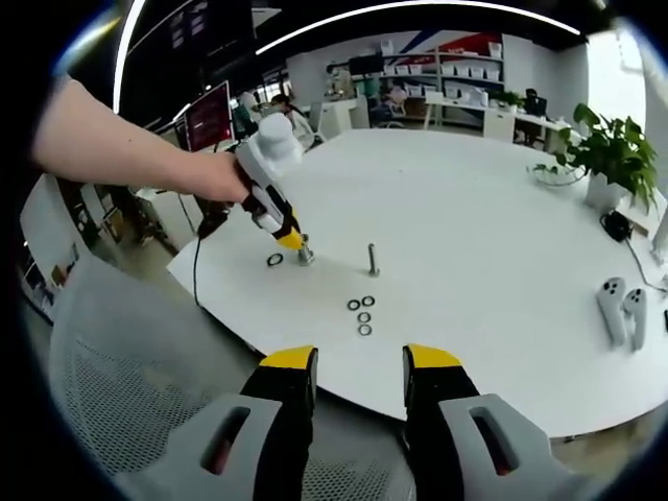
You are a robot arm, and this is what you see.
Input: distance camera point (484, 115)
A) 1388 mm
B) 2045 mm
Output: B
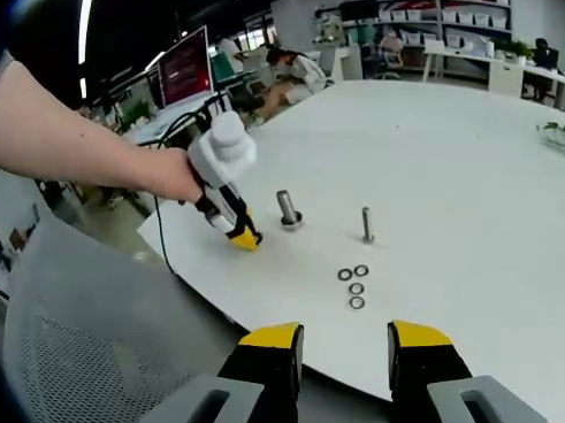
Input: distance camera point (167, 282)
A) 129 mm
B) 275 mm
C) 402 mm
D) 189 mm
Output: C
